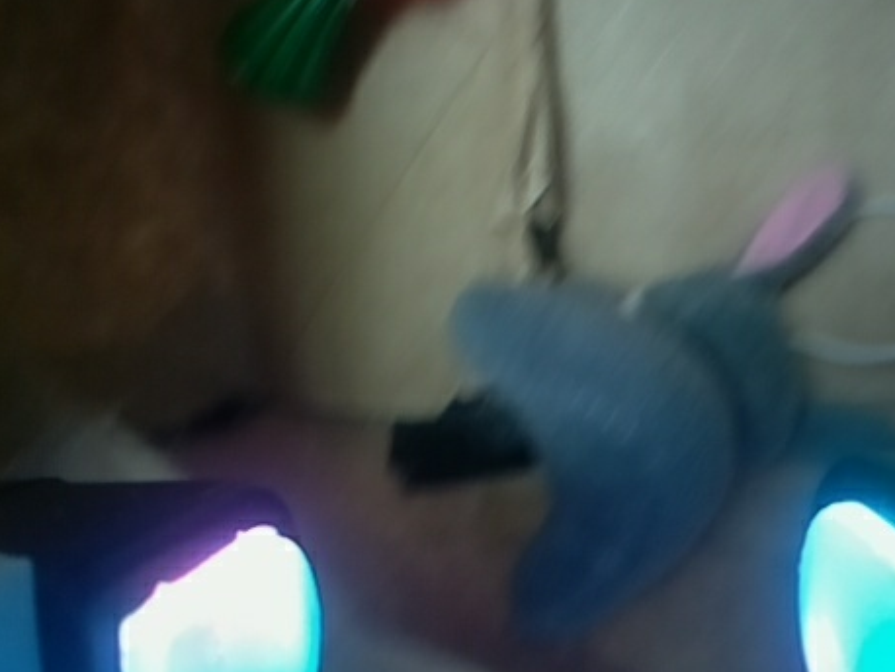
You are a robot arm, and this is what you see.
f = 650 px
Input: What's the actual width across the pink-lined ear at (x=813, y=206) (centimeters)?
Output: 1 cm
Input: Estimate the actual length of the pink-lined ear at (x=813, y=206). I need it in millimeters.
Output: 28 mm
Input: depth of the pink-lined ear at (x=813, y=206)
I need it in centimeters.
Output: 13 cm
